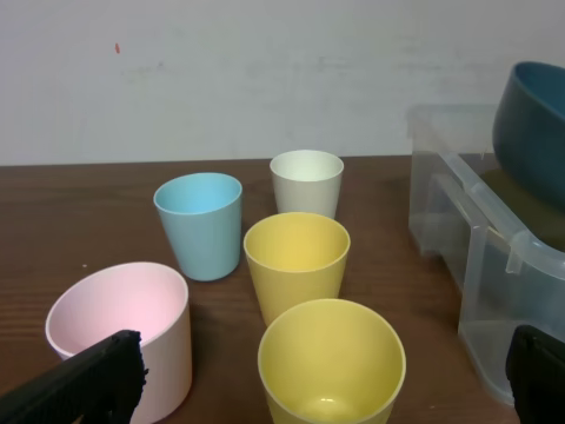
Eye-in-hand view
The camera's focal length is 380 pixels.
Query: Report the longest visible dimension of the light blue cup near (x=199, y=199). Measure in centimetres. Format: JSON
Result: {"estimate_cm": 10}
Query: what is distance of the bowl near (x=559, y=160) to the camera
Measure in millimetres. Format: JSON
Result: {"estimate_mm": 228}
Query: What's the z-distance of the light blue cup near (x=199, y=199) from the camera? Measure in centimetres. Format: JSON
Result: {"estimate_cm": 36}
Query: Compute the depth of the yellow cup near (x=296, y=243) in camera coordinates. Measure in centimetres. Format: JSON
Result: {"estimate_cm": 32}
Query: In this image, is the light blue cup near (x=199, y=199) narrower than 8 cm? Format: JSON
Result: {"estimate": true}
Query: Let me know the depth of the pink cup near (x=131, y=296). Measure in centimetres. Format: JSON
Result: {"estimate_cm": 26}
